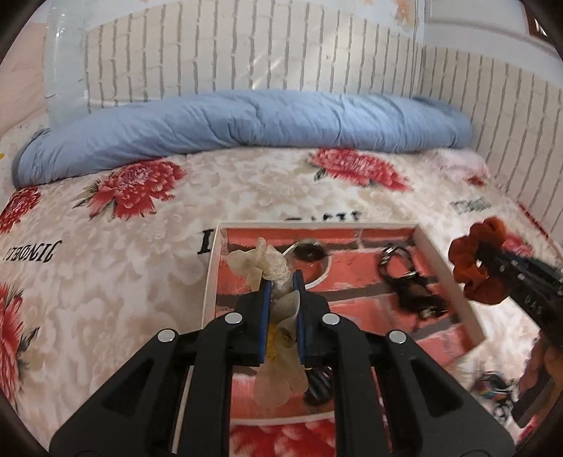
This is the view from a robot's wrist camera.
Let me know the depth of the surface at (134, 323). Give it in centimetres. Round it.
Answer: 19 cm.
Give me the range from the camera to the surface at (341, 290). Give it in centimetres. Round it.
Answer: 25 cm.
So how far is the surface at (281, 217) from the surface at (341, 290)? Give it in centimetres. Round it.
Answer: 16 cm.
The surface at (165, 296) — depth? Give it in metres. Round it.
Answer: 0.22 m.
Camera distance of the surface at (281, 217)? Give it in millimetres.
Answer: 357 mm.
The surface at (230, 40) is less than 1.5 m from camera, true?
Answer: Yes.
